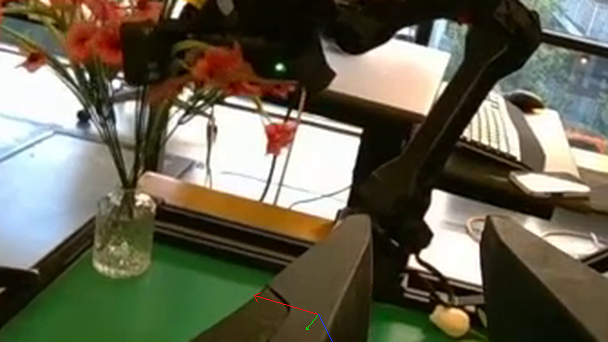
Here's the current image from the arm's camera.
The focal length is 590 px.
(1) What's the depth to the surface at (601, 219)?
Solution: Looks like 3266 millimeters.
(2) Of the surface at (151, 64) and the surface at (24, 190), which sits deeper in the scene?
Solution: the surface at (24, 190)
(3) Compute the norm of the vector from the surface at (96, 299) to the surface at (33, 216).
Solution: They're about 1776 millimeters apart.
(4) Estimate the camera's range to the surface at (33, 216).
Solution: The depth is 2287 millimeters.
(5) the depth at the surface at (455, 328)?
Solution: It's 706 millimeters away.
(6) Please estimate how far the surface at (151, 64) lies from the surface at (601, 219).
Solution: Just about 3343 millimeters.
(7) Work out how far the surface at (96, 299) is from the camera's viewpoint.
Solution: The depth is 680 millimeters.
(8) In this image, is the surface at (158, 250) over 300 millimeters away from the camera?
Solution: yes
